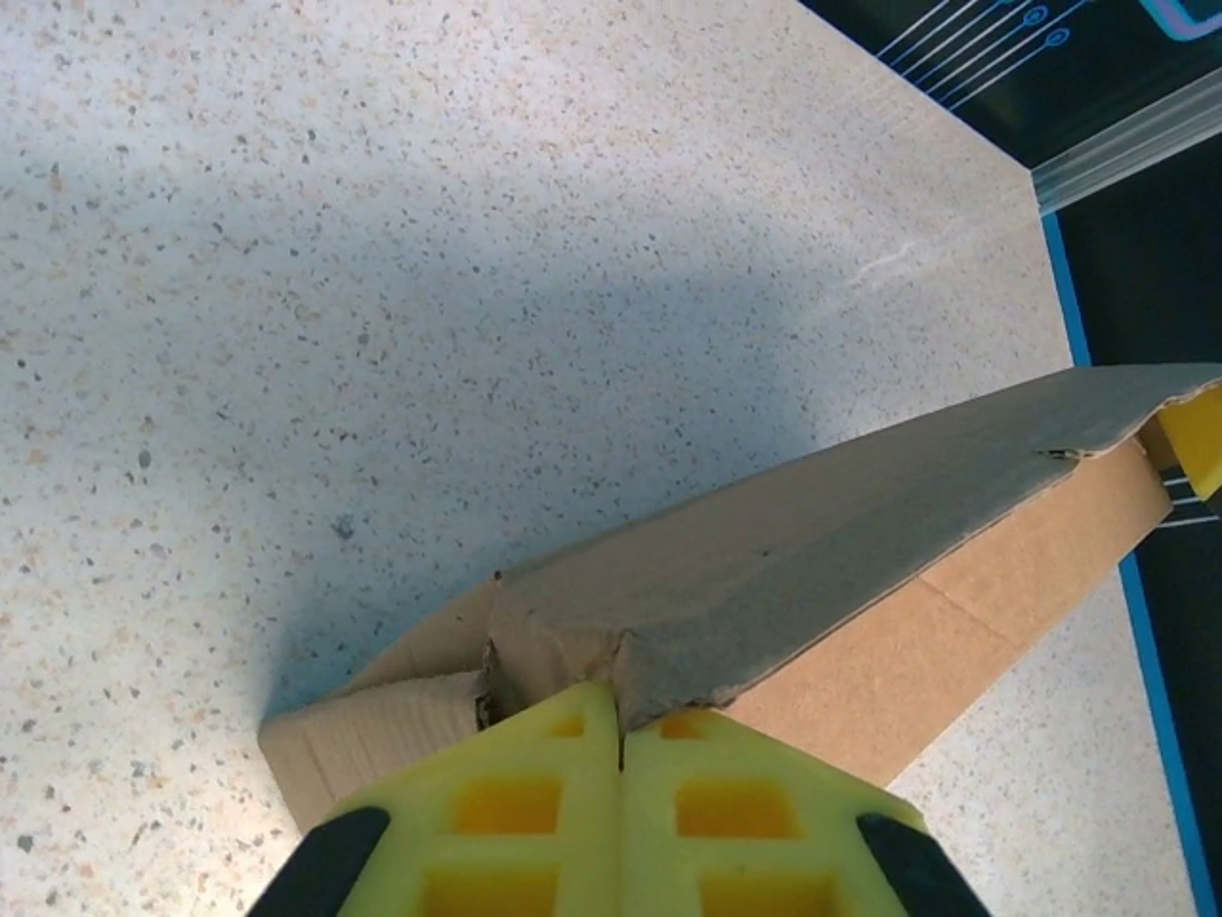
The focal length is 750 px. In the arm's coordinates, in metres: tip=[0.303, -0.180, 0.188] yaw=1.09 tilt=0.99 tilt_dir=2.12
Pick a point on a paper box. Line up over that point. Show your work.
Paper box: pixel (821, 574)
Where the gripper would land: (355, 719)
Offset right in the image ~ 0.042 m
Offset up in the image ~ 0.024 m
Image right, in the arm's axes = (cos(yaw), sin(yaw)) = (cos(1.09), sin(1.09)) = (0.462, 0.887)
Image up, in the arm's axes = (-sin(yaw), cos(yaw)) = (-0.887, 0.462)
Move = offset right * image right + offset up * image up = 0.042 * (0.462, 0.887) + 0.024 * (-0.887, 0.462) = (-0.002, 0.048) m
New position = tip + move = (0.303, -0.180) + (-0.002, 0.048) = (0.301, -0.132) m
Length of the move = sqrt((-0.002)**2 + 0.048**2) = 0.048 m
Lined up to begin with (within 0.02 m)? 0.048 >= 0.02, so no
